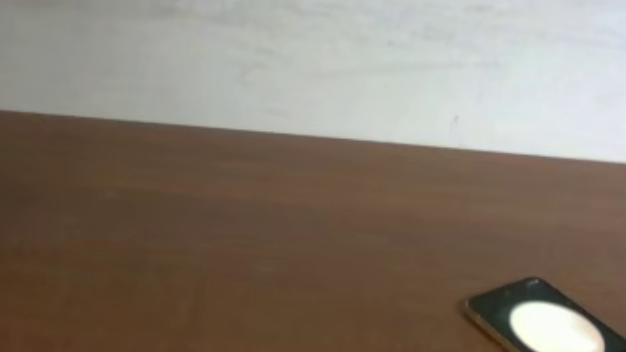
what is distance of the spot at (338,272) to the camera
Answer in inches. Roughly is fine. 16 inches
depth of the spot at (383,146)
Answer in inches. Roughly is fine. 25 inches
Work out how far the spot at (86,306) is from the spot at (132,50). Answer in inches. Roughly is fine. 13 inches
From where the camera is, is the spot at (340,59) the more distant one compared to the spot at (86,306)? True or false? True
